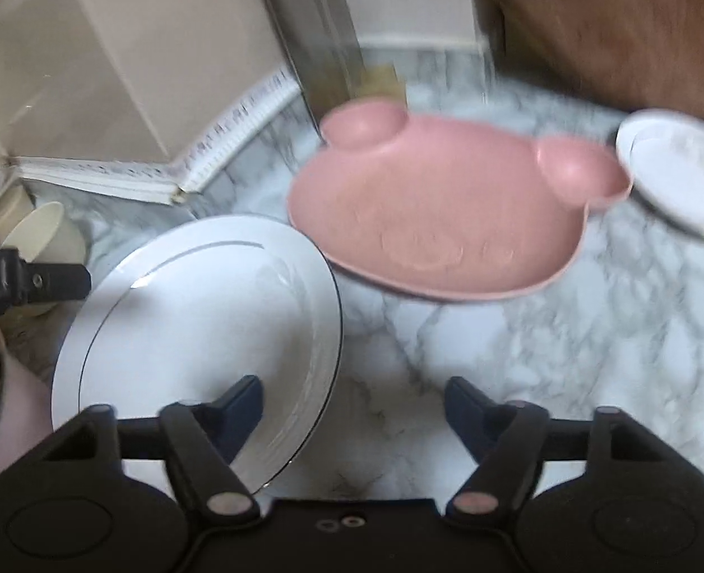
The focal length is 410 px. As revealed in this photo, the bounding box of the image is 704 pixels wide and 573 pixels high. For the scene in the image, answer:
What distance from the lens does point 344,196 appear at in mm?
301

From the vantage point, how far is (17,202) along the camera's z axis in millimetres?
433

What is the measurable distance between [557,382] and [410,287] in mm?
94

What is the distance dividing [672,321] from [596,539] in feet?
0.718

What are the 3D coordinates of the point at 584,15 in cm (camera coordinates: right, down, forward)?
(19.1, -22.2, 25.0)

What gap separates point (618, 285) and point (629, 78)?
209mm

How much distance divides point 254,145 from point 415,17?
0.197 m

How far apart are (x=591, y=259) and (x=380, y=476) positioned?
0.182m

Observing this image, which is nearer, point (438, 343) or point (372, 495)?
point (372, 495)

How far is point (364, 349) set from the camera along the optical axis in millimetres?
233

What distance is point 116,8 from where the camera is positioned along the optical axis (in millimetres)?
182

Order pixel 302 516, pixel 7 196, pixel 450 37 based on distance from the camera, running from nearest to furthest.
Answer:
pixel 302 516
pixel 450 37
pixel 7 196

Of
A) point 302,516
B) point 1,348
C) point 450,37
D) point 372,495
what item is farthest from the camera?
point 450,37

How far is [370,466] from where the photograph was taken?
0.193 m

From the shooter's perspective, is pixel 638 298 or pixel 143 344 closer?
pixel 638 298

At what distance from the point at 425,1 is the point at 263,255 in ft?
0.897

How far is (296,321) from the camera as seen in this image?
241 millimetres

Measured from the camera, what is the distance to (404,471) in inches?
7.38

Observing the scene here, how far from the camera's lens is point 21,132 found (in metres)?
0.363

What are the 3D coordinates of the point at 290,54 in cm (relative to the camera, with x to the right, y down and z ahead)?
(-5.1, -19.2, 30.7)

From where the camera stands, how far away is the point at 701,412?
15.9 centimetres

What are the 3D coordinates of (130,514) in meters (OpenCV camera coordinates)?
(-0.033, 0.034, 0.048)
